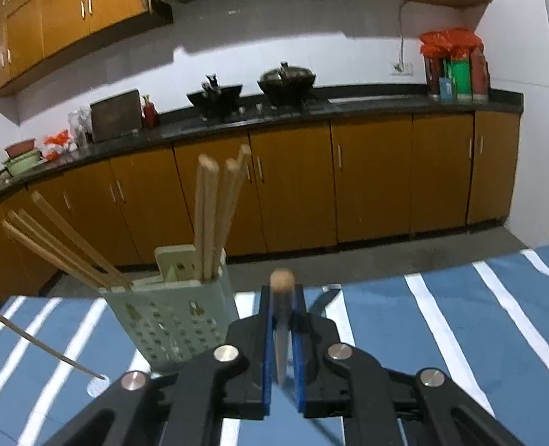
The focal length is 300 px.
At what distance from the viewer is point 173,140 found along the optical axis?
4.450 feet

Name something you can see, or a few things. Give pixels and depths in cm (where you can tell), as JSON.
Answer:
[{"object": "holder", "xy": [171, 318], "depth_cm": 27.8}, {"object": "wooden-handled utensil", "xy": [282, 294]}, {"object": "thin wooden stick", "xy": [35, 343]}]

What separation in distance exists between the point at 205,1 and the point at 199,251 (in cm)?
196.6

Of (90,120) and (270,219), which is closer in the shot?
(270,219)

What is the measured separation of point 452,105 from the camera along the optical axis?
4.074 ft

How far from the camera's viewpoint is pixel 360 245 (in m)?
1.667

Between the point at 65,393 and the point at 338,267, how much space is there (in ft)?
4.511

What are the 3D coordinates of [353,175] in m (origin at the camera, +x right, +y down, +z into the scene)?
(0.390, -0.234, 1.424)

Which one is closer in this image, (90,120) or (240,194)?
(240,194)

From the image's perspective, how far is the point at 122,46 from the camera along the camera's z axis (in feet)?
5.295

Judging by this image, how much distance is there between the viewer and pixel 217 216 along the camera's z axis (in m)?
0.205

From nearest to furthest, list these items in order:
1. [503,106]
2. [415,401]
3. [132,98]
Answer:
[415,401], [503,106], [132,98]

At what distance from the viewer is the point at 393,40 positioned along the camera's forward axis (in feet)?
5.195

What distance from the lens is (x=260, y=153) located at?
1.384 m

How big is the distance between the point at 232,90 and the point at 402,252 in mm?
1258

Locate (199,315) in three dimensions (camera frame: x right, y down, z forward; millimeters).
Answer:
(-73, 90, 277)

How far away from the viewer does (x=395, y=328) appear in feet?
1.146

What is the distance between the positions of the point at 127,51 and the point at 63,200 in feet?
3.552
